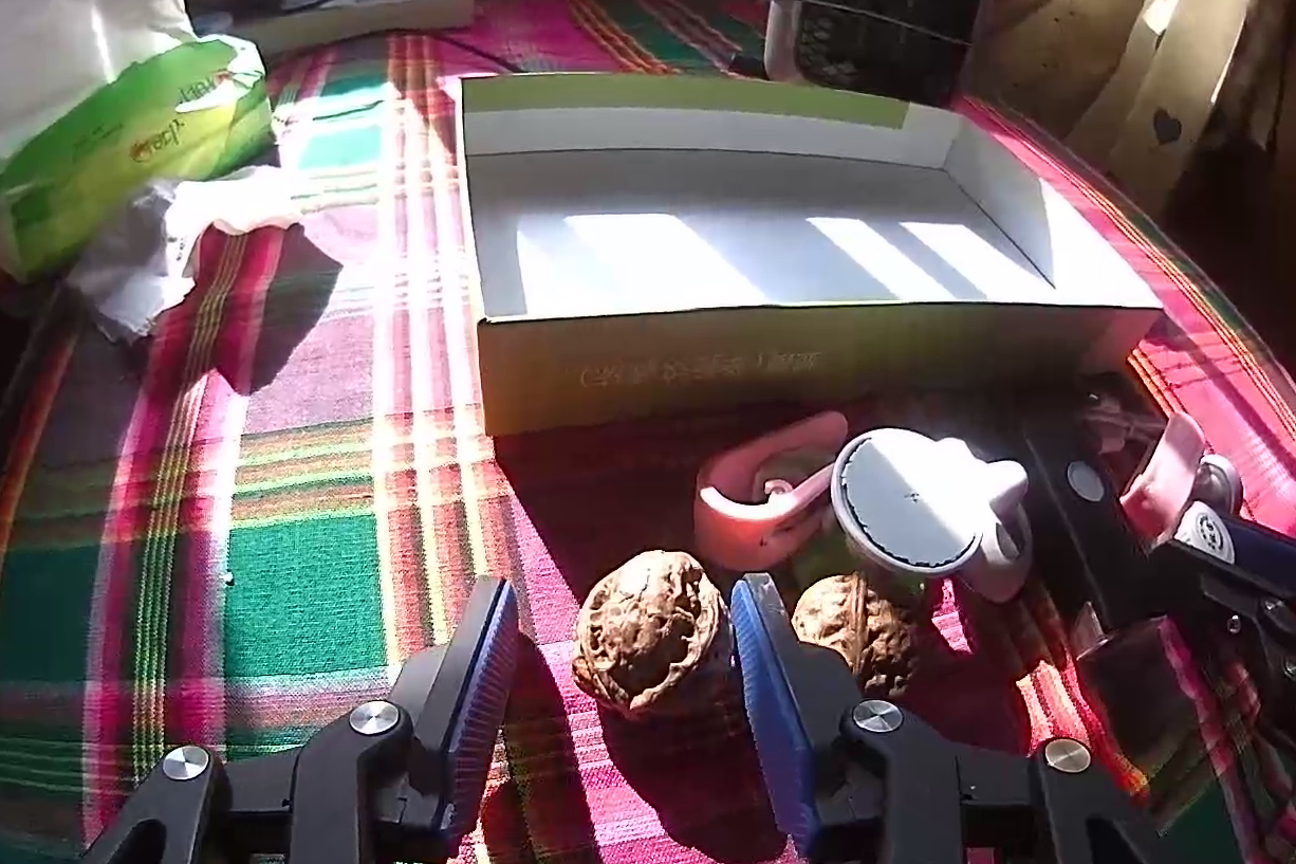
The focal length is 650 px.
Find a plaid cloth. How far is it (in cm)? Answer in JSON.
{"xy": [243, 511], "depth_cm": 13.3}
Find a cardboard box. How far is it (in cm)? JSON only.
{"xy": [678, 243], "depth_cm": 21.1}
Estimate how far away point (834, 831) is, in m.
0.062
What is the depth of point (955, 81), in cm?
28.5
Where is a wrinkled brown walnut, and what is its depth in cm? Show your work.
Location: (654, 644)
Opposite edges: (576, 648), (726, 617)
Apparent size = √((726 − 576)² + (648 − 617)²) = 153 px
Actual size ≈ 2.6 cm
Depth = focal length × actual size / apparent size = 650 × 2.6 / 153 = 11.0 cm
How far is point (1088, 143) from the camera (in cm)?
66.7
